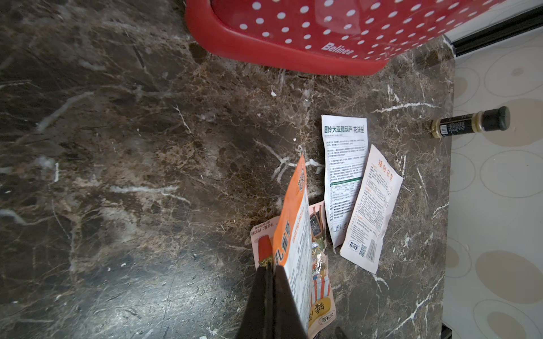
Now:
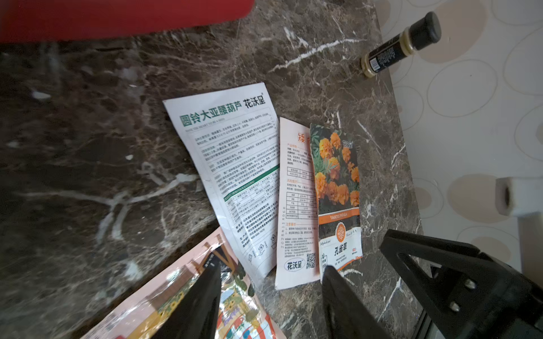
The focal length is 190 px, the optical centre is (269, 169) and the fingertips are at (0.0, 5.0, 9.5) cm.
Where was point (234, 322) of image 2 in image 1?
[312, 265]
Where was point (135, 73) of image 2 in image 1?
[309, 93]
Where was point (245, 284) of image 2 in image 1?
[324, 245]
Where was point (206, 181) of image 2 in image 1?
[326, 170]
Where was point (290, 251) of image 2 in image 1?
[354, 234]
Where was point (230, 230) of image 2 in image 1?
[327, 206]
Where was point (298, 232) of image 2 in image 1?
[361, 225]
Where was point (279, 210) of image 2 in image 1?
[354, 206]
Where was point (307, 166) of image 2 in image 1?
[378, 184]
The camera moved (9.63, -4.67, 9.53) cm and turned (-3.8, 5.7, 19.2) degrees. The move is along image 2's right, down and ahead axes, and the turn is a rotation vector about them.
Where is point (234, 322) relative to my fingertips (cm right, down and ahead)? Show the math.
Same point in image 1: (312, 265)
Lens distortion: small
Corrected for the turn = (312, 265) rotated by (3.8, -5.7, -19.2) degrees = (317, 233)
Parallax in y = 233 - 322 = -89 px
Pixels from centre = 233 - 169 = 64 px
Depth = (focal length * move down - pixels from centre * move ahead) / parallax = (190 * (-4.67) - 64 * 9.53) / (-89) = (-887.3 - 609.92) / (-89) = -1497.22 / (-89) = 16.8 cm
Right of the camera ~ -3.1 cm
Down from the camera ~ 12.7 cm
From the fingertips = (right, down, depth) - fingertips = (-3.1, 12.7, 16.8) - (0.0, 5.0, 9.5) = (-3.1, 7.7, 7.3) cm
If I closed now, would that point be between the fingertips? no
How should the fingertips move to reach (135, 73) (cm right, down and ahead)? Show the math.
Same point in image 1: (309, 93)
Lens distortion: small
Corrected for the turn = (309, 93) rotated by (3.8, -5.7, -19.2) degrees = (261, 73)
Parallax in x = 261 - 135 = 126 px
Pixels from centre = 261 - 269 = -8 px
Depth = (focal length * move right - pixels from centre * move ahead) / parallax = (190 * 9.63 - (-8) * 9.53) / 126 = (1829.7 - (-76.24)) / 126 = 1905.94 / 126 = 15.1 cm
Right of the camera ~ -10.6 cm
Down from the camera ~ -7.2 cm
From the fingertips = (right, down, depth) - fingertips = (-10.6, -7.2, 15.1) - (0.0, 5.0, 9.5) = (-10.6, -12.2, 5.6) cm
If I closed now, would that point be between the fingertips? no
